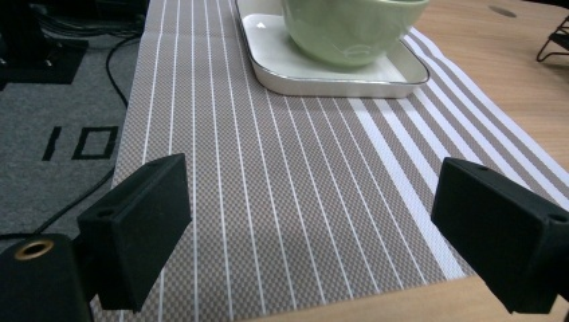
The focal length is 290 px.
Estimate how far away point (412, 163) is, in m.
0.191
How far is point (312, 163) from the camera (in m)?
0.175
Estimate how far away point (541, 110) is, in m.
0.277
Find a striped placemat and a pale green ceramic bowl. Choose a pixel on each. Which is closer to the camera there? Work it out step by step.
Striped placemat: at (310, 234), depth ≈ 14.3 cm
Pale green ceramic bowl: at (344, 31), depth ≈ 20.7 cm
Comparison: 14.3 < 20.7
Closer: striped placemat
